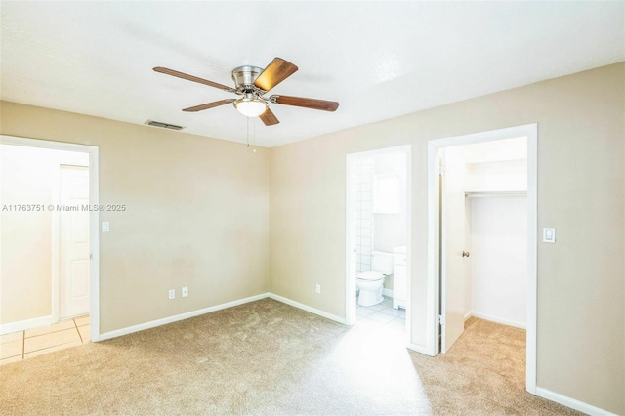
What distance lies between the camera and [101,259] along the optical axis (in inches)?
128

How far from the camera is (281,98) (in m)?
2.00

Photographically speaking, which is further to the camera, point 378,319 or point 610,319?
point 378,319

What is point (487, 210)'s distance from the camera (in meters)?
3.84

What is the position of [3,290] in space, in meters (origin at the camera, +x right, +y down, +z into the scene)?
(-3.69, 0.98, 3.49)

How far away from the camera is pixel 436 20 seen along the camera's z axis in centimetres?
155

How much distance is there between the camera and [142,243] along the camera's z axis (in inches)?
140

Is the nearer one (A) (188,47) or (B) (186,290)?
(A) (188,47)

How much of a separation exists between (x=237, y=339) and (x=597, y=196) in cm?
345

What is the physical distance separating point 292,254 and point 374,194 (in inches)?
68.8

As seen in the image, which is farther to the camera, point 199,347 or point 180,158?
point 180,158

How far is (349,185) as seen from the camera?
12.1 ft

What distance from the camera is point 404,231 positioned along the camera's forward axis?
465cm

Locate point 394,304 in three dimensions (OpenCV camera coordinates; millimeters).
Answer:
(1191, 1405, 4273)

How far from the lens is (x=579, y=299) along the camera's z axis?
83.8 inches

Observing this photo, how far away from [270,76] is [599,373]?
298 centimetres

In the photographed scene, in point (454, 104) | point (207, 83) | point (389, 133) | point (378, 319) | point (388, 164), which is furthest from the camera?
point (388, 164)

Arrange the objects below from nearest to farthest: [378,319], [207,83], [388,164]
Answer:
1. [207,83]
2. [378,319]
3. [388,164]

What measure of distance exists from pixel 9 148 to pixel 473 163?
5.75m

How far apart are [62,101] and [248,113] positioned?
2.05m

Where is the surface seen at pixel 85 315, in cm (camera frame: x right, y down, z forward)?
(-318, 151, 410)

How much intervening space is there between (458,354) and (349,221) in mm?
1809

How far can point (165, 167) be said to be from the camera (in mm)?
3740
